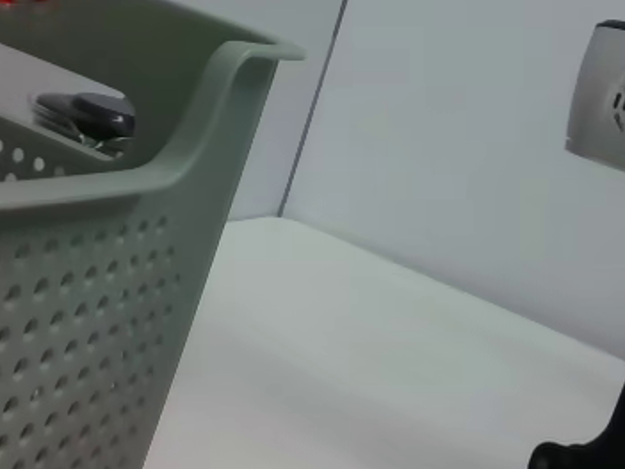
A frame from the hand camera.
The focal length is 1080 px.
Prompt: What's the camera's distance to the spot at pixel (13, 389)? Give it in centimetres. Just the number.
Response: 26.3

Prompt: I'd like to know the distance between the spot at pixel (105, 355) and the spot at pixel (200, 223). Give it in centimetres. Just the number.
Response: 4.9

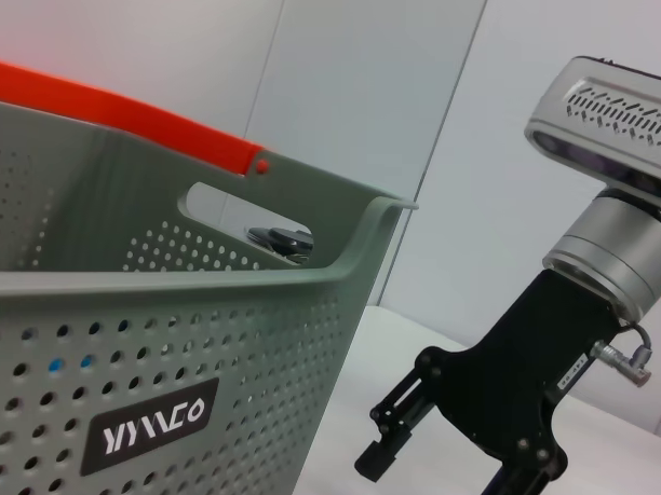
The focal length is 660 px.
Prompt: What's the camera's distance to the spot at pixel (181, 133)? Give it in centimetres. Just the number.
Response: 45.1

Prompt: I'd like to know the distance between the spot at pixel (652, 14) and the spot at pixel (618, 317). Give it in centimetres. Just the number.
Response: 61.4

